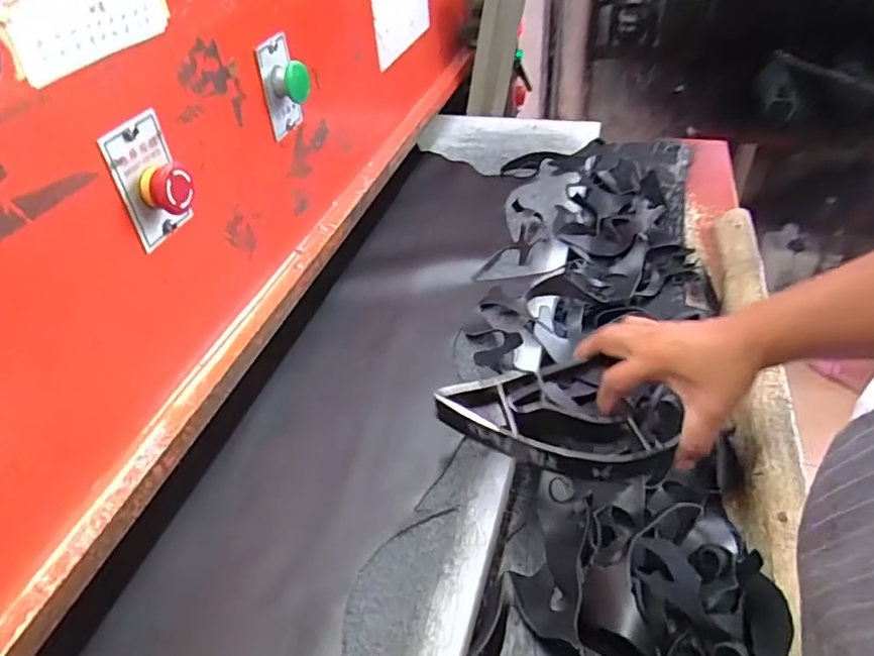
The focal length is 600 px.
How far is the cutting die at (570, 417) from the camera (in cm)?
49.3
